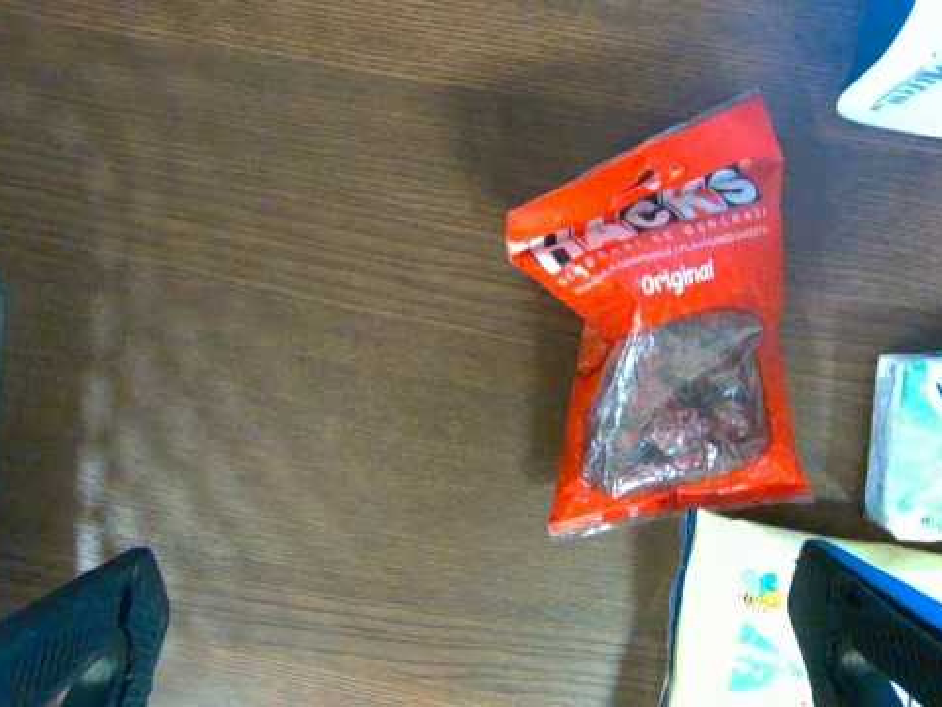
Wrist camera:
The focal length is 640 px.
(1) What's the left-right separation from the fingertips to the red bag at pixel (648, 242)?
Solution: right by 5.9 centimeters
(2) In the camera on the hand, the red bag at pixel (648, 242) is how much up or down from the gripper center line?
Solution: up by 0.9 centimeters
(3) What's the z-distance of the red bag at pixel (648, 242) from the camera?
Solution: ~22.4 centimeters
